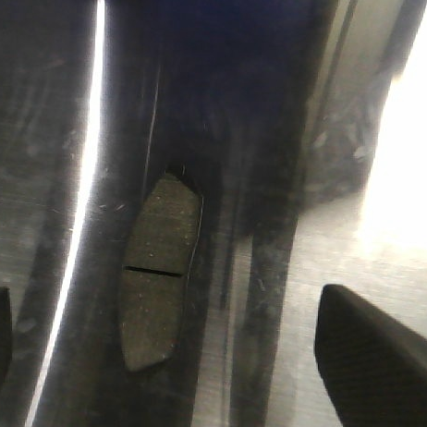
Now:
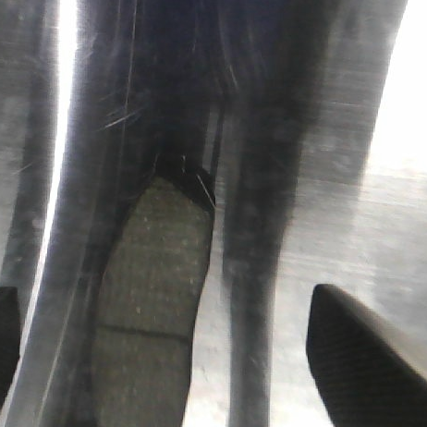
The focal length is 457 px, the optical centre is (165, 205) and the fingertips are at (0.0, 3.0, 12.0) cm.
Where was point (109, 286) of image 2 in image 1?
[133, 239]
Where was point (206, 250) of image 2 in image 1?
[197, 217]
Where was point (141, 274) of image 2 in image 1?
[154, 231]
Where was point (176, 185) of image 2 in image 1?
[178, 178]
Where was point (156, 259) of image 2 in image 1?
[164, 222]
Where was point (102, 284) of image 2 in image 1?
[128, 240]
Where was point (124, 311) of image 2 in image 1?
[142, 256]
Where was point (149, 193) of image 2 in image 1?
[161, 182]
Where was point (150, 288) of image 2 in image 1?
[159, 241]
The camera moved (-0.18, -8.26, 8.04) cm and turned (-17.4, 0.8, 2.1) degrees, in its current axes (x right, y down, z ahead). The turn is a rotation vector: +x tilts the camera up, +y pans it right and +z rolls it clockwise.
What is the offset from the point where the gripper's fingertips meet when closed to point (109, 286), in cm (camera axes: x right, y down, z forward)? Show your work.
Match in image 1: (133, 239)
Lens distortion: small
With the camera's turn undone = (133, 239) rotated by (17.4, -0.8, -2.1) degrees = (124, 100)
Parallax in y = 100 − 286 = -186 px
Pixels from centre = 100 − 205 = -105 px
Depth = (focal length × move down − pixels from centre × move ahead) ÷ parallax = (457 × (-8.26) − (-105) × 8.04) ÷ (-186) = (-3774.82 − (-844.2)) ÷ (-186) = -2930.62 ÷ (-186) = 15.8 cm
Right of the camera = (x − centre x) × depth ÷ focal length = (109 − 165) × 15.8 ÷ 457 = -1.9 cm
Down from the camera = (y − centre y) × depth ÷ focal length = (286 − 205) × 15.8 ÷ 457 = 2.8 cm
From the fingertips = (right, down, depth) − fingertips = (-1.9, 2.8, 15.8) − (0.0, 3.0, 12.0) = (-1.9, -0.2, 3.8) cm
Would the fingertips close on that exact spot? no
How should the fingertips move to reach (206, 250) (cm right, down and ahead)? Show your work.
Match in image 1: (197, 217)
Lens distortion: small
With the camera's turn undone = (197, 217) rotated by (17.4, -0.8, -2.1) degrees = (189, 74)
Parallax in y = 74 − 250 = -176 px
Pixels from centre = 74 − 205 = -131 px
Depth = (focal length × move down − pixels from centre × move ahead) ÷ parallax = (457 × (-8.26) − (-131) × 8.04) ÷ (-176) = (-3774.82 − (-1053.24)) ÷ (-176) = -2721.58 ÷ (-176) = 15.5 cm
Right of the camera = (x − centre x) × depth ÷ focal length = (206 − 165) × 15.5 ÷ 457 = 1.4 cm
Down from the camera = (y − centre y) × depth ÷ focal length = (250 − 205) × 15.5 ÷ 457 = 1.5 cm
From the fingertips = (right, down, depth) − fingertips = (1.4, 1.5, 15.5) − (0.0, 3.0, 12.0) = (1.4, -1.5, 3.5) cm
Would the fingertips close on that exact spot? no
